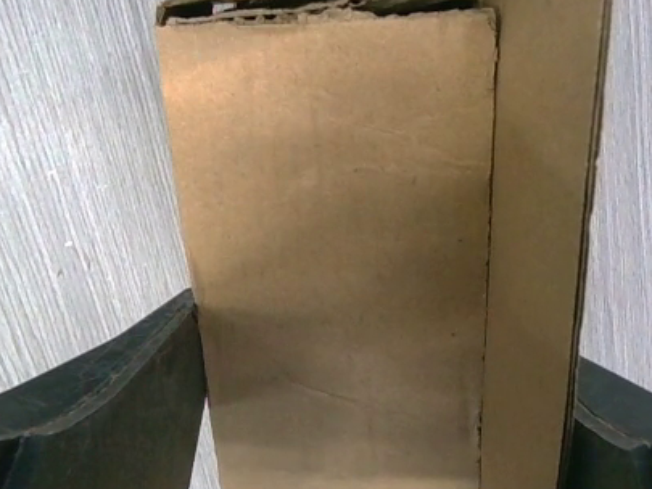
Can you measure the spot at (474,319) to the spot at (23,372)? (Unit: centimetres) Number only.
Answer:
26.7
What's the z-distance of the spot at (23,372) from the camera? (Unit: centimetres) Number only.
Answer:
31.6
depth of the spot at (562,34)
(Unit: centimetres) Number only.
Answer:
7.6
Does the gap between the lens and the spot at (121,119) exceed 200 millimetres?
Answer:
yes
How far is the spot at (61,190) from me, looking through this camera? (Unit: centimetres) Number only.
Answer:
29.7
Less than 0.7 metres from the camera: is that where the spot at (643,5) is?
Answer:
yes
